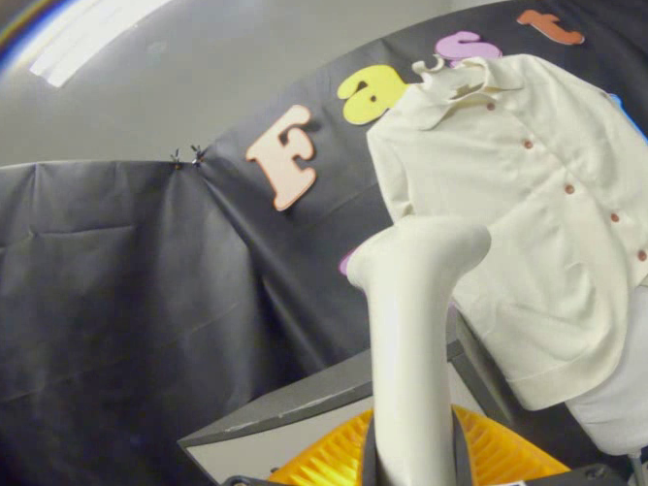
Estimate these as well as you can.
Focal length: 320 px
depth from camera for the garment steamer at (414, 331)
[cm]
12.4
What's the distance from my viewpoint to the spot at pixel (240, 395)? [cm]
65.3
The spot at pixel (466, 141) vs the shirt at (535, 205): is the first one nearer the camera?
No.
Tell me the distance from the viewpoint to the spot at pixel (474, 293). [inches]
14.6
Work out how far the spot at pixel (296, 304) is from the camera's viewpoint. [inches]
34.6
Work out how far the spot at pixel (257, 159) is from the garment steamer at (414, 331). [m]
1.015
